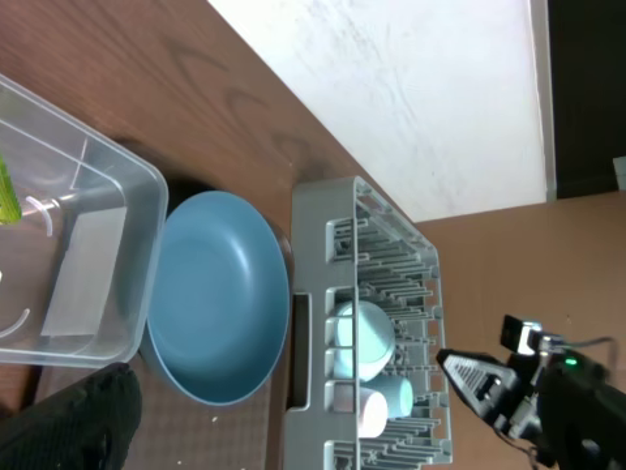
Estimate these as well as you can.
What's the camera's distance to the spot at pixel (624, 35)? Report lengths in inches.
The z-distance from the camera to the spot at pixel (624, 35) is 22.5 inches.
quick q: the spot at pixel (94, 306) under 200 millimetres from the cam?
no
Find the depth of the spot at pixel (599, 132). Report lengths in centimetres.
In camera coordinates, the spot at pixel (599, 132) has a depth of 78.4 centimetres.
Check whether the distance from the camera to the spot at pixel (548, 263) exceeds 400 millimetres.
yes
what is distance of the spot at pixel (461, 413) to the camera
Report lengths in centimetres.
The distance from the camera to the spot at pixel (461, 413) is 99.6 centimetres.
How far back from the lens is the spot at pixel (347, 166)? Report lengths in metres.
The depth of the spot at pixel (347, 166) is 0.848 metres.
